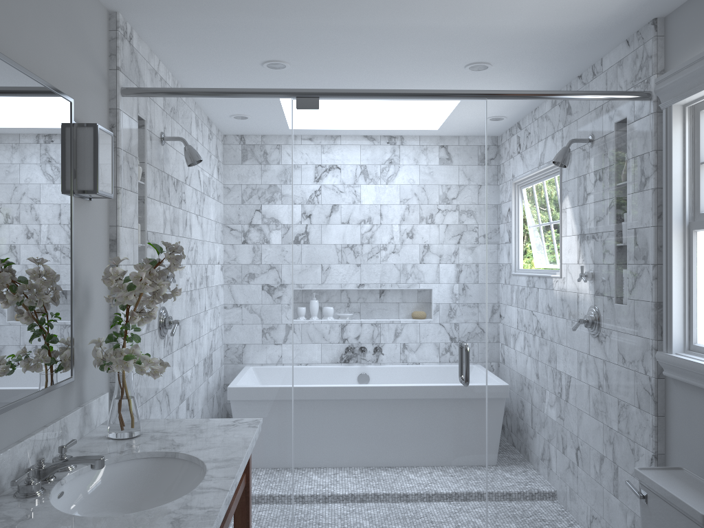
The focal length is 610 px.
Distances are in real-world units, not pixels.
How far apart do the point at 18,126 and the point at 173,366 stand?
394cm

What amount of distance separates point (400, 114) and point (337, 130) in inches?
32.5

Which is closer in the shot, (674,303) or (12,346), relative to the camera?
(12,346)

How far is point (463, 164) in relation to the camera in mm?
7586

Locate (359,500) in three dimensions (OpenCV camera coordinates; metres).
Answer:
(0.06, 1.92, 4.95)

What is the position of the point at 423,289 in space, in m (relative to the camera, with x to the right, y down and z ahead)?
(0.81, 0.29, 6.90)

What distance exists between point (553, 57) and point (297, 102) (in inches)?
55.3

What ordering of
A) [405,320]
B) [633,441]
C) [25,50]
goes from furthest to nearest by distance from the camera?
[405,320] > [633,441] > [25,50]

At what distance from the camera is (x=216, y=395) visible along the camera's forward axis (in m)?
6.28

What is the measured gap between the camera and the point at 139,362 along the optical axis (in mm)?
2128

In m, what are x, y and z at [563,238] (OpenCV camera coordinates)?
(2.13, -0.26, 6.13)

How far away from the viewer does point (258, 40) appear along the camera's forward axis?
285 cm

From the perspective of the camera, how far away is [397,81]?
3501 millimetres

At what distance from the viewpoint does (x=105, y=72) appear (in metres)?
2.48

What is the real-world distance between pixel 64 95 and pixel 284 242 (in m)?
5.08

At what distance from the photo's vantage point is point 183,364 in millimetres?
5590

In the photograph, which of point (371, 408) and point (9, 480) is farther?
point (371, 408)

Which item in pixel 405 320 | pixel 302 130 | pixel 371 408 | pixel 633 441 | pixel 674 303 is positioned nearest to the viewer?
pixel 674 303

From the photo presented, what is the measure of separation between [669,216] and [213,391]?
15.8 feet

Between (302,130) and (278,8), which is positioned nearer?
(278,8)

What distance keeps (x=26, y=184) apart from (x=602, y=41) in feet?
8.31

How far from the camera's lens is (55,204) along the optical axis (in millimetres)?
1975

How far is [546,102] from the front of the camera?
23.3ft
